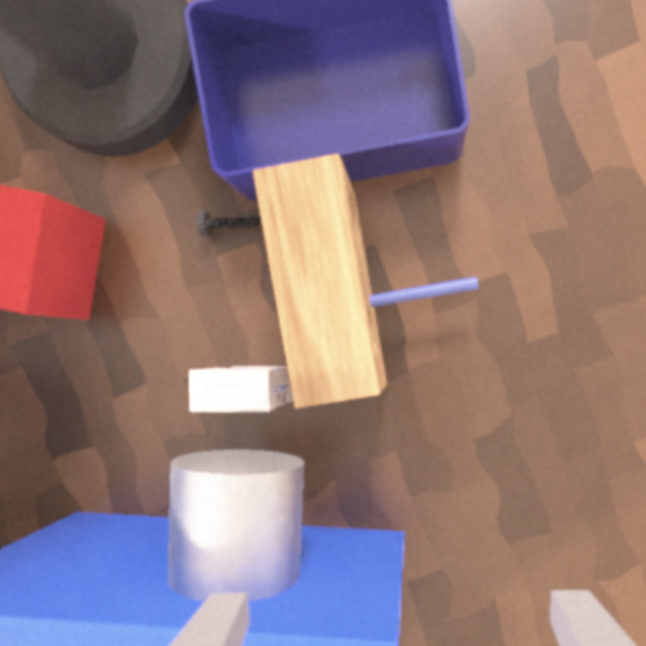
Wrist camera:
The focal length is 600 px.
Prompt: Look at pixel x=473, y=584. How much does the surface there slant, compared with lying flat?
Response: 0 degrees

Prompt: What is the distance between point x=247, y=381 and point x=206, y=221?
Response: 9 cm

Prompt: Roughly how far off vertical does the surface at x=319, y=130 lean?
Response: 90 degrees

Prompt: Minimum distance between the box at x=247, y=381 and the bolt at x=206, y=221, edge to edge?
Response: 6 cm

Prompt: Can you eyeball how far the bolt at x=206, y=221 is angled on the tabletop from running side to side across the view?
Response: 2 degrees

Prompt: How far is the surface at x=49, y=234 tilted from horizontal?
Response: 90 degrees

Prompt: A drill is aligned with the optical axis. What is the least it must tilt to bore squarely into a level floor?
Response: 9 degrees

